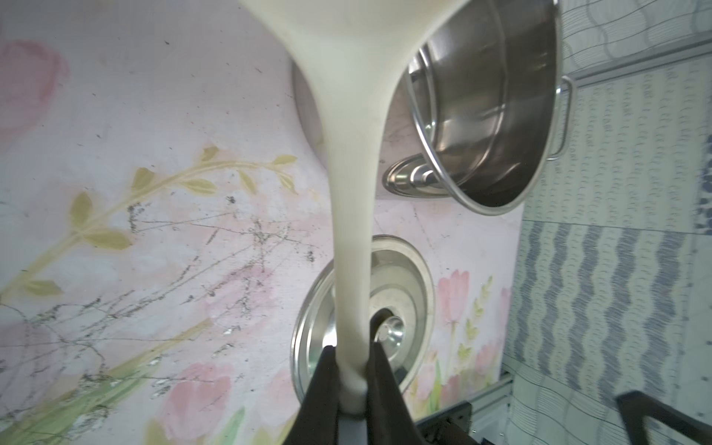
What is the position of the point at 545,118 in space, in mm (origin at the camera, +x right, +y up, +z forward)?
(226, 107, 289)

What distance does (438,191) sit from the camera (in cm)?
21.2

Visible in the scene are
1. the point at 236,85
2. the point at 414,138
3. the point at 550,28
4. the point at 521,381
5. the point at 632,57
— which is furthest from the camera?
the point at 521,381

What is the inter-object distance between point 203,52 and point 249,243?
17.6 cm

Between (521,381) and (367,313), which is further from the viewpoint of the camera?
(521,381)

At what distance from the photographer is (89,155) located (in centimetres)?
19.6

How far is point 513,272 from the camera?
0.629 metres

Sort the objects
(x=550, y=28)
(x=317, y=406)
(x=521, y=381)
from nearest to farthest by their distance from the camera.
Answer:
(x=317, y=406), (x=550, y=28), (x=521, y=381)

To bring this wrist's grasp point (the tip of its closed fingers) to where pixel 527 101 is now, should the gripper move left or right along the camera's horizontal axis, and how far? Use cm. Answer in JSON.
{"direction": "right", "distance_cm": 21.6}

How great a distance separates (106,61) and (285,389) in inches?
13.74

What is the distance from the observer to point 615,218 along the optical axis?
55.4cm

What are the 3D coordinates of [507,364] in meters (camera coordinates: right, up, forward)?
(0.433, -0.383, 0.689)

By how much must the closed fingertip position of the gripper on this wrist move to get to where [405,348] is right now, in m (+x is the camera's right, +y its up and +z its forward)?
(0.085, -0.144, 0.298)

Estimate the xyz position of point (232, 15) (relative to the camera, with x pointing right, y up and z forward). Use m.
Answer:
(-0.116, 0.184, 0.243)

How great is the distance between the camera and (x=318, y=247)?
31.5 centimetres

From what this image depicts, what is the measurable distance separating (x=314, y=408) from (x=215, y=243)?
0.225 m

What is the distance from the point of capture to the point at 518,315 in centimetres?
68.2

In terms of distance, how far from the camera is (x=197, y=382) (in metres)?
0.250

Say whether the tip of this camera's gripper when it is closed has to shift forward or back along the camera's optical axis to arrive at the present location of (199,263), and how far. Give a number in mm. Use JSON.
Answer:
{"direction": "forward", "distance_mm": 148}

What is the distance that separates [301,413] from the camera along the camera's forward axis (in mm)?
64

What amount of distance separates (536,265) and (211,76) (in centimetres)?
79.9

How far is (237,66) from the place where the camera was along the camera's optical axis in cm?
24.9

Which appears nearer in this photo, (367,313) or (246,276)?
(367,313)

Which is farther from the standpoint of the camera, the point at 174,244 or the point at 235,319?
the point at 235,319

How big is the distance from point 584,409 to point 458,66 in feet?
2.403

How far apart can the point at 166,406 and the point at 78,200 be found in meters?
0.190

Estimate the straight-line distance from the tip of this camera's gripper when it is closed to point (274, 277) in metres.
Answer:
0.211
